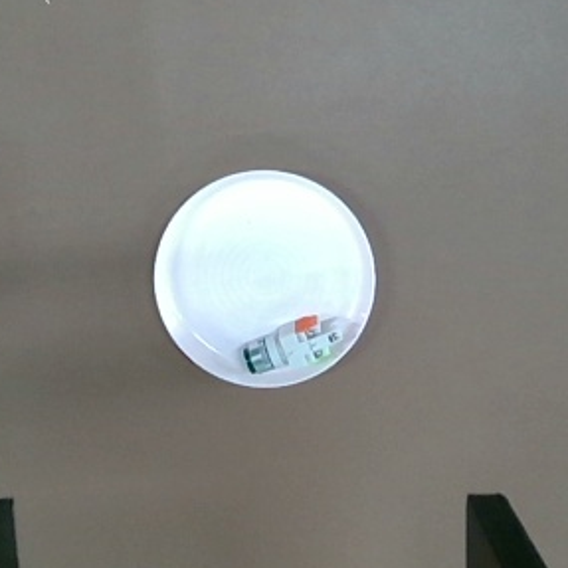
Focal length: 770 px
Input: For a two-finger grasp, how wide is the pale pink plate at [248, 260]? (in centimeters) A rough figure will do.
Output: 19 cm
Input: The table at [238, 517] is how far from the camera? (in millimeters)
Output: 689 mm
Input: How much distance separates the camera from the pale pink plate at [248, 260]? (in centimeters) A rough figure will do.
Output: 65 cm
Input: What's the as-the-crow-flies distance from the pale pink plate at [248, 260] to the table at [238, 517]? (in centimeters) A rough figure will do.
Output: 24 cm
